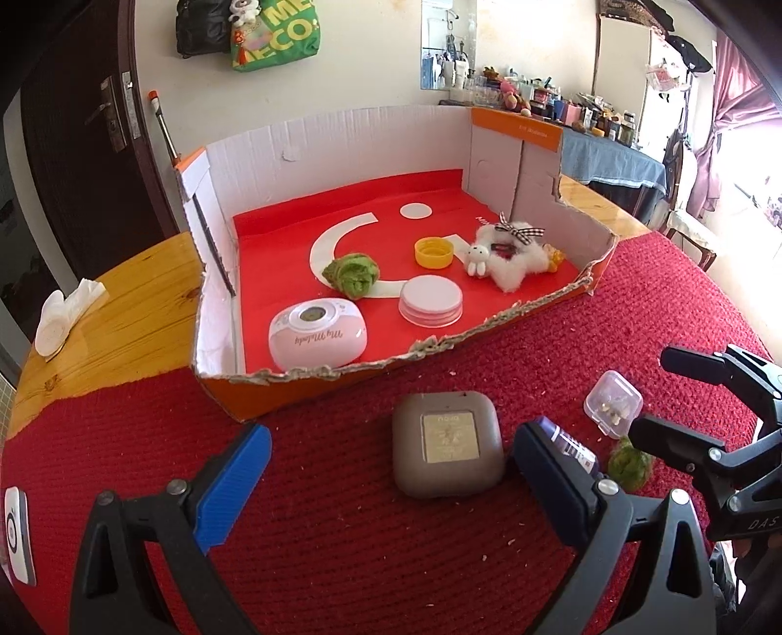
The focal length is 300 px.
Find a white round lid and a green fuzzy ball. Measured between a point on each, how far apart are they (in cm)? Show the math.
White round lid: at (430, 299), depth ≈ 17.5 cm
Green fuzzy ball: at (352, 273), depth ≈ 18.2 cm
Offset in the image plane ≈ 5.0 cm
Depth offset = 18.2 - 17.5 = 0.7 cm
Straight-line distance = √(offset in the image plane² + depth offset²) = √(5.0² + 0.7²) = 5.0 cm
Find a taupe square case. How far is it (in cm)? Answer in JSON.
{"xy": [447, 442], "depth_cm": 11.8}
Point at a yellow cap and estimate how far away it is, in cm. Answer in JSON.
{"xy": [433, 251], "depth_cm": 22.8}
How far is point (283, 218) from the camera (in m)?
0.26
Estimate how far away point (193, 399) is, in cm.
15.0
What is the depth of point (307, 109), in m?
0.92
